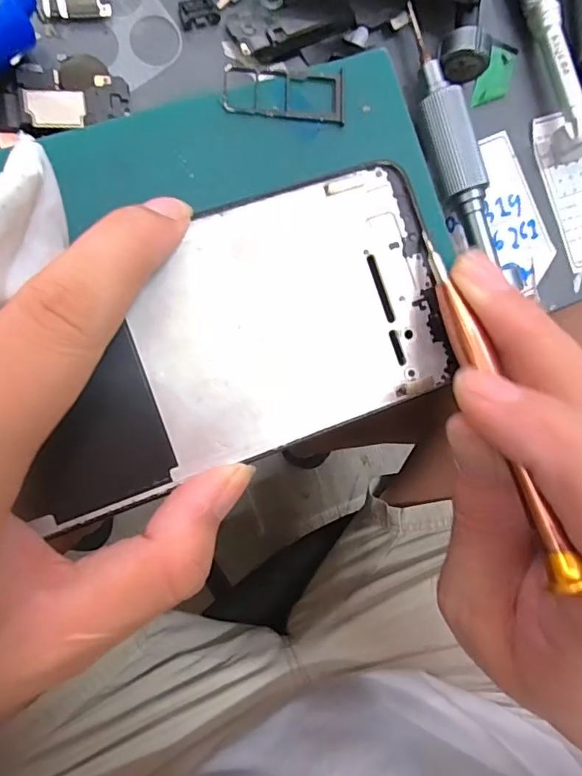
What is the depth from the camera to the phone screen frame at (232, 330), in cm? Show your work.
Edges: (15, 508), (446, 341)
Physical span across the line of sight ≈ 13.8 cm
Apparent span = √((446 − 15)² + (508 − 341)²) = 462 px
Focal length ≈ 500 px
Distance from the camera = focal length × physical span / apparent span = 500 × 13.8 / 462 = 14.9 cm
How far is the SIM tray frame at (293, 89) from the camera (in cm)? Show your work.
Edges: (222, 90), (343, 99)
Physical span across the line of sight ≈ 3.8 cm
Apparent span = √((343 − 222)² + (99 − 90)²) = 121 px
Distance from the camera = focal length × physical span / apparent span = 500 × 3.8 / 121 = 15.7 cm
